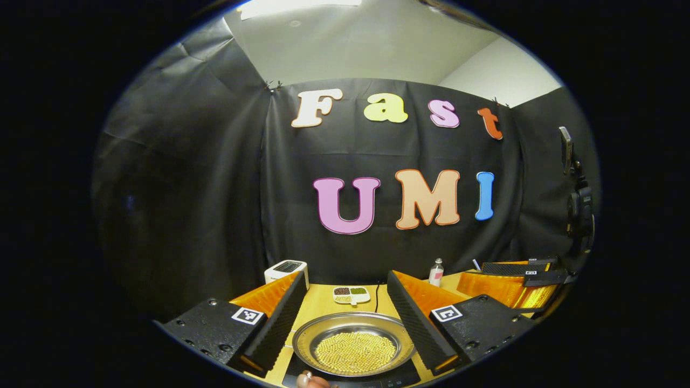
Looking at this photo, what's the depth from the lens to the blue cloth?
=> Blue cloth not found.
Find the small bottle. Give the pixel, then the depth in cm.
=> 436,272, 60.2 cm
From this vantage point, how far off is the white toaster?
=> 57.6 cm.
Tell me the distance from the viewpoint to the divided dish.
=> 62.5 cm.
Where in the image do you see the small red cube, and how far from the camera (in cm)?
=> Not in this picture.
